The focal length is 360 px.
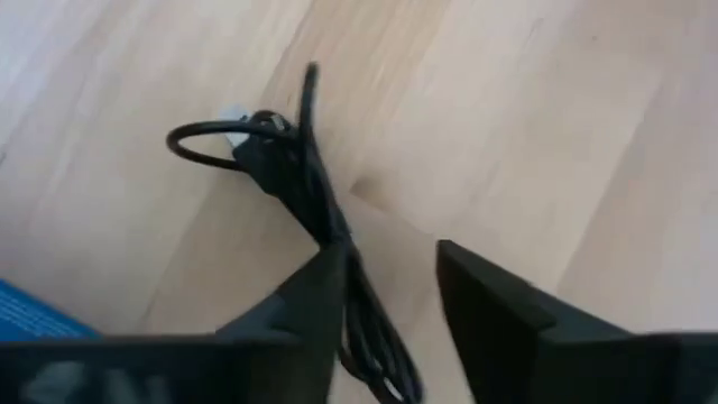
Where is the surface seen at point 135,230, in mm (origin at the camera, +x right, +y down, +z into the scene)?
(-83, 10, 133)

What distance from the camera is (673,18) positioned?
15.4 cm

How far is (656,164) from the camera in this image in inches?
6.05

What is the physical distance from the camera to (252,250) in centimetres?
13.8

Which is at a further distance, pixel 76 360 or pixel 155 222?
pixel 155 222

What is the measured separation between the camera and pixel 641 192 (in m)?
0.15

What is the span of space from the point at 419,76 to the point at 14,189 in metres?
0.15

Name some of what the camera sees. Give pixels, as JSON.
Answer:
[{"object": "black cable", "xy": [294, 178]}]

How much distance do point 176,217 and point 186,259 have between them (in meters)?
0.02

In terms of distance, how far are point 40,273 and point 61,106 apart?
0.06 meters

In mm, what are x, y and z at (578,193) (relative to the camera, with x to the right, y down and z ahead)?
(91, -4, 150)

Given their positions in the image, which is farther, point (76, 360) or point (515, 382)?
point (515, 382)

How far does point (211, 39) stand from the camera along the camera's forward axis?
135 mm

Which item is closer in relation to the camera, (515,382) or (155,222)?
(515,382)

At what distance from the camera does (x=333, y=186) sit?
0.14 m

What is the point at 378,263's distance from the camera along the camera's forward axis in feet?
0.47

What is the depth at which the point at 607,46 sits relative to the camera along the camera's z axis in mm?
151

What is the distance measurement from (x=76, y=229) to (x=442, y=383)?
0.15 m
